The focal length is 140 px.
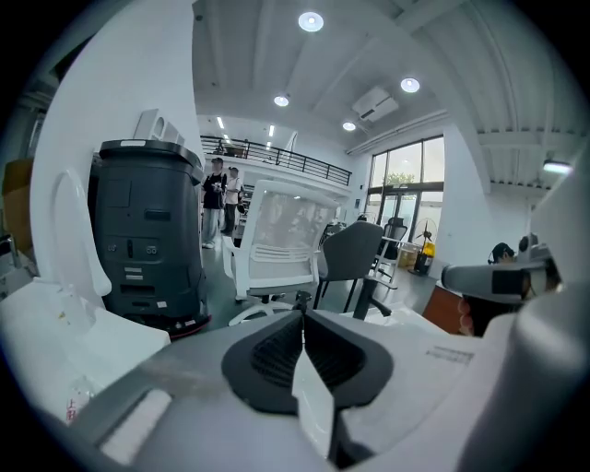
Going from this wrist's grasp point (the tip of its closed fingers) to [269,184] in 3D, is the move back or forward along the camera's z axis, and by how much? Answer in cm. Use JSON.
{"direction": "forward", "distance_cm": 38.1}

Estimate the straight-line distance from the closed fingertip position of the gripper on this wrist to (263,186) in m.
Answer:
0.474

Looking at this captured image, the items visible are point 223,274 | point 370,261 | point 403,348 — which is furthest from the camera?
point 223,274

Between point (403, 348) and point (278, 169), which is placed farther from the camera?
point (278, 169)

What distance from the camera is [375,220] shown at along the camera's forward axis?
16.031ft

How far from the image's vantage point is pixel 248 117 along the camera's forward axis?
387.2 centimetres

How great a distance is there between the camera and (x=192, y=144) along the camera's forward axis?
82.89 inches

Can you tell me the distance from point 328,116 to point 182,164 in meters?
5.920

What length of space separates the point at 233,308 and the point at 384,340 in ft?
3.674

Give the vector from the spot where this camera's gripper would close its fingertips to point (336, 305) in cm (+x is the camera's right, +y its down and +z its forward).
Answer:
(36.7, 59.9, 116.2)

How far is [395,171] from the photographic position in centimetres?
412.6

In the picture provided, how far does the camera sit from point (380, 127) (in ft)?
12.513

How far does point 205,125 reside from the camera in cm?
378.7

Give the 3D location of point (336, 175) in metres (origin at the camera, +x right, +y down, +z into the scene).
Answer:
(1.598, -2.627, 5.299)

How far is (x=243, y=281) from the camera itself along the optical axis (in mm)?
578

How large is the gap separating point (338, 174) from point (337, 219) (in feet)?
6.556

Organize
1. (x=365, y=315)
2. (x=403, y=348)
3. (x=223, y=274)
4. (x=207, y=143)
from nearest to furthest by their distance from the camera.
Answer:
1. (x=403, y=348)
2. (x=365, y=315)
3. (x=223, y=274)
4. (x=207, y=143)

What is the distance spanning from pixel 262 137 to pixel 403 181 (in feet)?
17.948

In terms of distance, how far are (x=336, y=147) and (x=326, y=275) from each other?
6049mm

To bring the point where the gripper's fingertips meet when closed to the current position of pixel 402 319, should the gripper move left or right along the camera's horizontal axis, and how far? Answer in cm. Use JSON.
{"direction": "right", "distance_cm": 39.5}

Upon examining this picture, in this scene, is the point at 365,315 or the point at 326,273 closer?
the point at 365,315

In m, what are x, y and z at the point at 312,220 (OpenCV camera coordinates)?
(0.075, -0.094, 0.689)

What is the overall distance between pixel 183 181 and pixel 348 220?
5.957 meters

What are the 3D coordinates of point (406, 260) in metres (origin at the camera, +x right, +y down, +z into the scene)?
(2.856, 0.552, 3.121)

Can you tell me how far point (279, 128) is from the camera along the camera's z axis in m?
4.572

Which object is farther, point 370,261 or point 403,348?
point 370,261

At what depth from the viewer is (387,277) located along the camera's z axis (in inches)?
88.32
